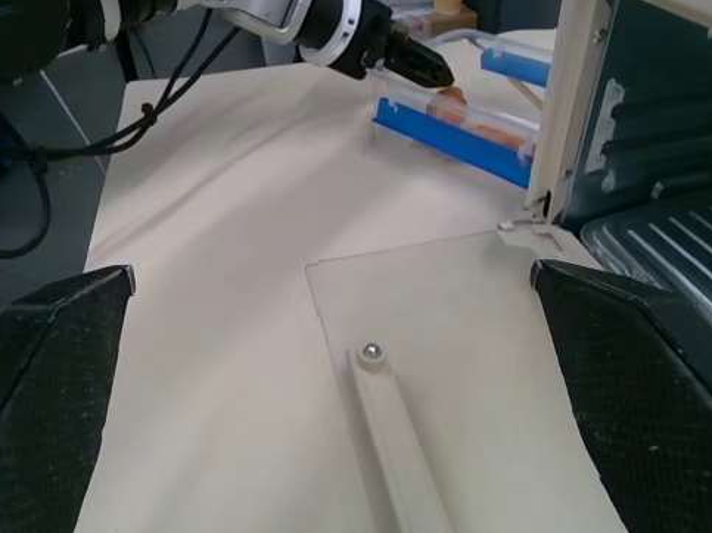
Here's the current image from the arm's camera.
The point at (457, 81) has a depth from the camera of 23.2in.
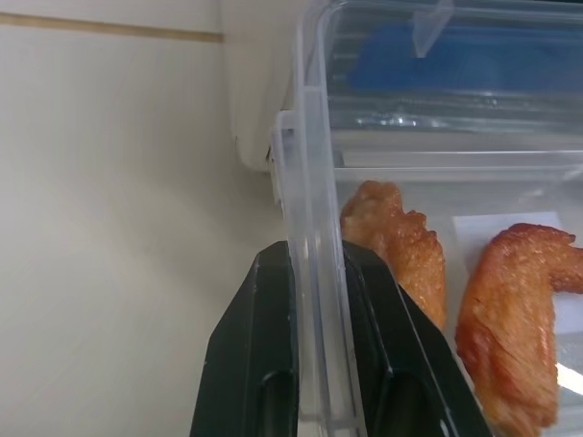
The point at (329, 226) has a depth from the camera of 3.3in.
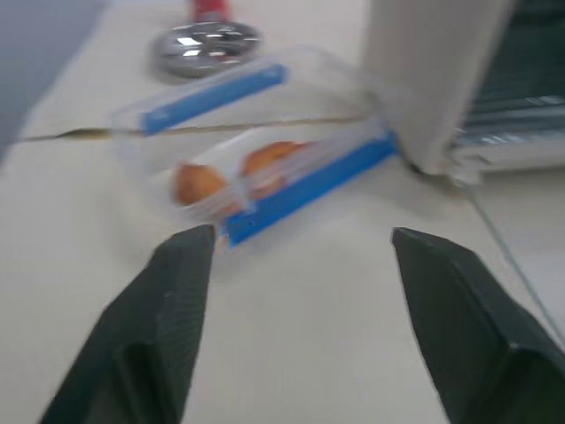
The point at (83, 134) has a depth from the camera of 13.9in.
